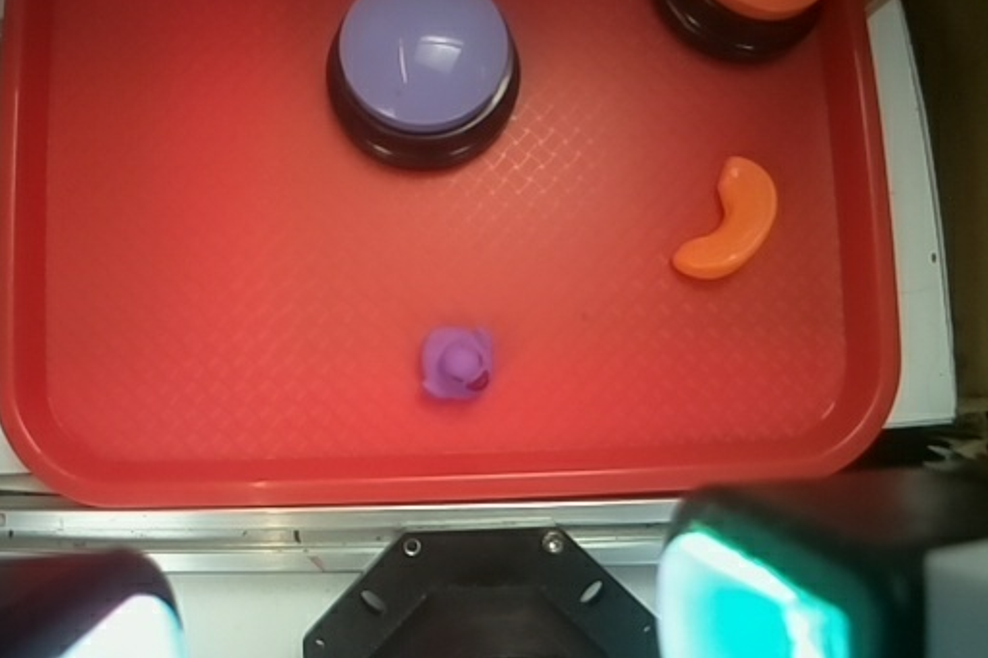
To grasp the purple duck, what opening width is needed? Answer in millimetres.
31 millimetres

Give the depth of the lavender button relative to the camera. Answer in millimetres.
259 millimetres

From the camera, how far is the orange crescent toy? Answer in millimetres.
281 millimetres

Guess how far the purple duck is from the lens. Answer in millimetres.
270 millimetres

